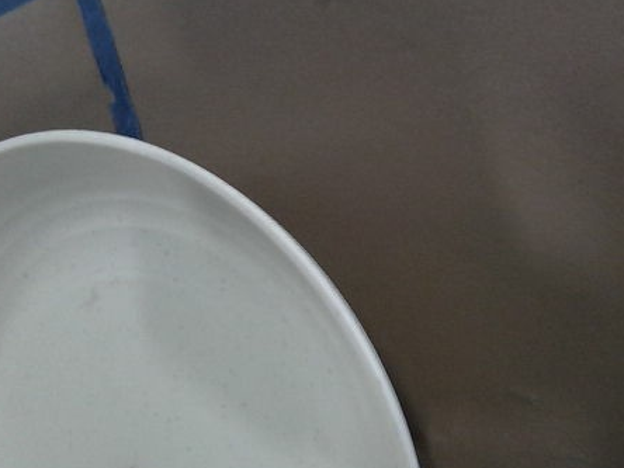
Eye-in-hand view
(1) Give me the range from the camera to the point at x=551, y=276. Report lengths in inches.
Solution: 6.7 in
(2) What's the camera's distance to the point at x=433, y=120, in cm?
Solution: 17.6 cm
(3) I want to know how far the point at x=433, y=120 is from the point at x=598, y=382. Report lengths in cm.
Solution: 8.4 cm
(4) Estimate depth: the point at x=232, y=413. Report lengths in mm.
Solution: 202 mm
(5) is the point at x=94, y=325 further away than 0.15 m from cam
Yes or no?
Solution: yes
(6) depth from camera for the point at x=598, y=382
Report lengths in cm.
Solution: 17.1 cm
